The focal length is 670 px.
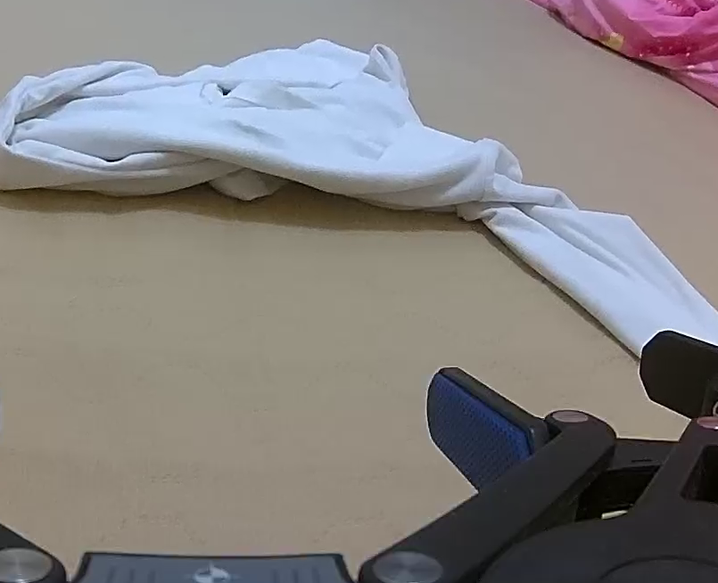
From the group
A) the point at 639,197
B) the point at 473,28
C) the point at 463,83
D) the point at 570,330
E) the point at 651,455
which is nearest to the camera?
the point at 651,455

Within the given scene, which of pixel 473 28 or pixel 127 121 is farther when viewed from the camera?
pixel 473 28

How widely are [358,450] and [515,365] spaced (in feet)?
0.377

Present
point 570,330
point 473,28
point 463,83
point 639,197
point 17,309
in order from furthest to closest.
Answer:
point 473,28 > point 463,83 > point 639,197 > point 570,330 > point 17,309

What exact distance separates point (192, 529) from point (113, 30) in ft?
2.200

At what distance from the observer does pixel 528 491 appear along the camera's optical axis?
8.4 cm

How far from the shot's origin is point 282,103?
1.728 ft

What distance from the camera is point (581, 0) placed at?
1.174 meters

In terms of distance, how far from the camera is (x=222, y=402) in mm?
307

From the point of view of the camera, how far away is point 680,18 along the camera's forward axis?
1018 mm

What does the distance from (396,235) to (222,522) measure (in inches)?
9.74

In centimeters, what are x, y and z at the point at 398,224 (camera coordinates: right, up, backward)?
(2.7, 4.6, -46.3)

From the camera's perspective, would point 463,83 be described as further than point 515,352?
Yes

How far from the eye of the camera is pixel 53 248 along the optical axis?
0.370 meters

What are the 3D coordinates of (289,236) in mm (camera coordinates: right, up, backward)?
(-44, 35, -424)

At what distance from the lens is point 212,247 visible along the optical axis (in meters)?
0.402

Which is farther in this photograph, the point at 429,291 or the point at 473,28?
the point at 473,28

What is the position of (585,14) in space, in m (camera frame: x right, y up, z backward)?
(0.466, 0.516, -1.179)

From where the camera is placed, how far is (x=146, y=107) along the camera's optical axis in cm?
46.2

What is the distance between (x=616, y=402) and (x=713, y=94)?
882mm

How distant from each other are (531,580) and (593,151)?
680mm

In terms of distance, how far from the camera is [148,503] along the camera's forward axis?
254mm

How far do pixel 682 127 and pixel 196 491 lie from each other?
0.837 metres
